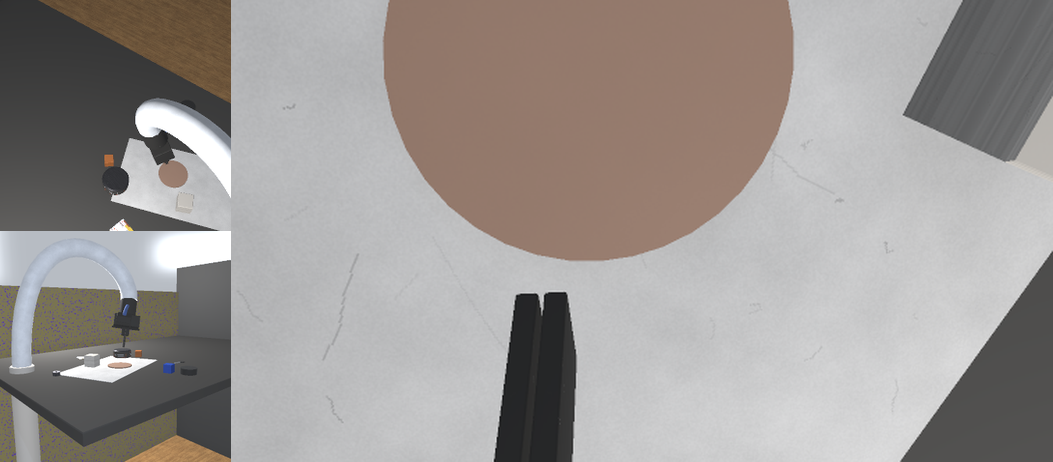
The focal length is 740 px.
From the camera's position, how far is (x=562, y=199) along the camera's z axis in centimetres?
18.3

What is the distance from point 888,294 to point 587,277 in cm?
8.8

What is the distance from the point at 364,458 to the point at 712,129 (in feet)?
0.434

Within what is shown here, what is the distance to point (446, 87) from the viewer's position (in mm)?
169

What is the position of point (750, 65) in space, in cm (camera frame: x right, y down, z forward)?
(2.6, -4.0, 17.9)

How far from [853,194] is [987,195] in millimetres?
40

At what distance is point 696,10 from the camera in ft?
0.563

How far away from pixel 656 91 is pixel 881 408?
4.93 inches

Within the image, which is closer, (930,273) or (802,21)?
(802,21)

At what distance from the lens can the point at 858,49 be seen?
0.610 feet

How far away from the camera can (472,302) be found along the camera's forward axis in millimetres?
194

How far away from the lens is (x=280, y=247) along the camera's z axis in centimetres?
18.0

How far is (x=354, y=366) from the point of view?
0.195 meters

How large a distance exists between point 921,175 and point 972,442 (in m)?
0.099

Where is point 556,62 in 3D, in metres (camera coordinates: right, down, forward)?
(-0.020, -0.039, 0.171)

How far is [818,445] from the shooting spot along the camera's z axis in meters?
0.231

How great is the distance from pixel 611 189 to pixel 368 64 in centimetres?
6.3

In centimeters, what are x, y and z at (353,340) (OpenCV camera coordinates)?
(-7.6, 2.8, 19.2)

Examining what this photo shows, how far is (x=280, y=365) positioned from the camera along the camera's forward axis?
0.627 feet
